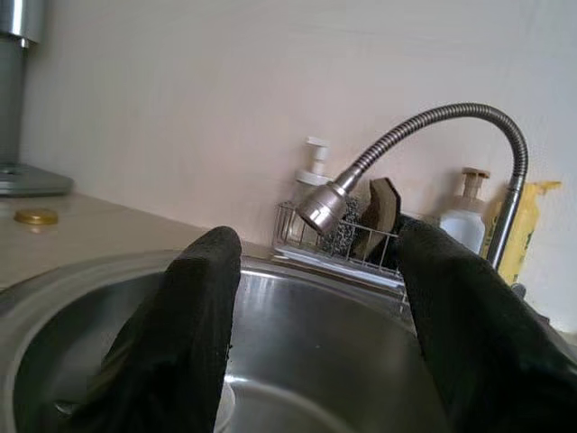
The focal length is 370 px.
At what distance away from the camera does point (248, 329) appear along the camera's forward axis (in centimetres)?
48.7

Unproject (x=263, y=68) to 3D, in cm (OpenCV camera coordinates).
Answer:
(-4.0, -23.5, 59.1)

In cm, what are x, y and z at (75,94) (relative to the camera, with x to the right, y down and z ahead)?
(-44.9, -25.1, 76.7)

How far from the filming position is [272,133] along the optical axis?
0.595 metres

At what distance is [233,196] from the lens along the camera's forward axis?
623mm

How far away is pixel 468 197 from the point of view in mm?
484

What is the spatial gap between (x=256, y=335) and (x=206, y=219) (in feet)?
0.778

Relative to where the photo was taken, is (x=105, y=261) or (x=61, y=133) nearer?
(x=105, y=261)

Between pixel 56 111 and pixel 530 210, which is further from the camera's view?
pixel 56 111

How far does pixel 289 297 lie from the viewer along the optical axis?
0.496 m

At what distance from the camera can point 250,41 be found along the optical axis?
0.594 metres

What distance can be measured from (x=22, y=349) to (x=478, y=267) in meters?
0.302

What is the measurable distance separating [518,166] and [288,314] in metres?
0.328

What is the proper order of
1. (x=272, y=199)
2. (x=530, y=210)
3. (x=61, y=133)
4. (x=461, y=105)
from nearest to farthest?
(x=461, y=105) < (x=530, y=210) < (x=272, y=199) < (x=61, y=133)

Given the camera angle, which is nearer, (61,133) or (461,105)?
(461,105)

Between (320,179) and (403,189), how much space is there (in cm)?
12.8

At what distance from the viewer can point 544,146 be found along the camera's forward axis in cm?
49.1

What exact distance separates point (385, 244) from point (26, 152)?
79.7 cm

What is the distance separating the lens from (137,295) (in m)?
0.412

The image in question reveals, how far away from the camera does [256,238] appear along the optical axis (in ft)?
2.028

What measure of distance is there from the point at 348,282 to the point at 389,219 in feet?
0.348

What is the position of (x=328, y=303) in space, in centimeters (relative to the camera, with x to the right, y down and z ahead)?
(5.3, 12.0, 48.7)

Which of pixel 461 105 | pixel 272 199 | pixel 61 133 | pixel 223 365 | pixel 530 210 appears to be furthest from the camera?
pixel 61 133
